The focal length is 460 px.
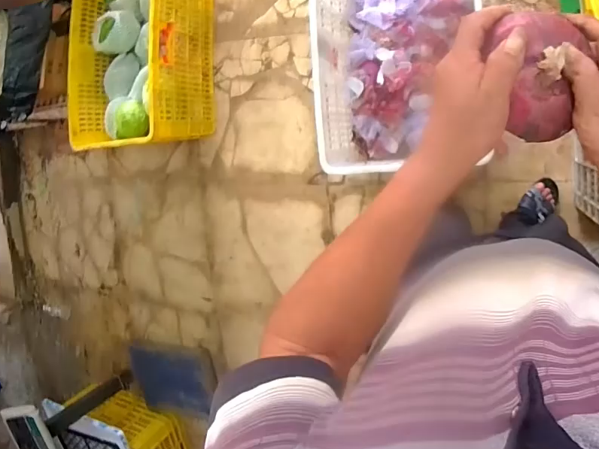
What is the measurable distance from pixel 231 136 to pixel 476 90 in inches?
50.95

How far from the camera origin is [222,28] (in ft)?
4.933

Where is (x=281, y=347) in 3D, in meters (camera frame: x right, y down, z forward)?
(-0.020, 0.107, 0.396)

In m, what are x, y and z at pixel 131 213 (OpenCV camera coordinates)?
(-0.705, -0.024, 1.828)

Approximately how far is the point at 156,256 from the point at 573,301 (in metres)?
1.710

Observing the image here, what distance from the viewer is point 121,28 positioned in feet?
4.603

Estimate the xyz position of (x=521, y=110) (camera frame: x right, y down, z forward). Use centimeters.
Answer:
(18.4, -9.5, 34.7)

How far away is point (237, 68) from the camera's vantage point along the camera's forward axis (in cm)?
151.0

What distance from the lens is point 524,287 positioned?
320 millimetres

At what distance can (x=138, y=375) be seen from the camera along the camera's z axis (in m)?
1.981

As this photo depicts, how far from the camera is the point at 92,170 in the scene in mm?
1841

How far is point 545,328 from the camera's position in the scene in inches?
10.58

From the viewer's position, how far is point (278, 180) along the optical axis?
4.940ft

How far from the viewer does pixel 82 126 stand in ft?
4.604
